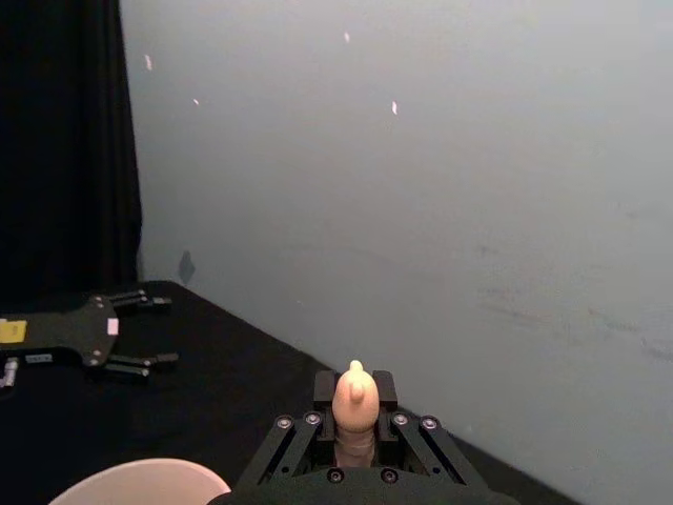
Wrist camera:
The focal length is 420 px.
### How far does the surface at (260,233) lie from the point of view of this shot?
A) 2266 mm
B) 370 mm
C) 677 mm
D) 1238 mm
C) 677 mm

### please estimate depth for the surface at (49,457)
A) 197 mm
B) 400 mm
B) 400 mm

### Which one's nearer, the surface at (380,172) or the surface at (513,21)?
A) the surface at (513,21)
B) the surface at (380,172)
A) the surface at (513,21)

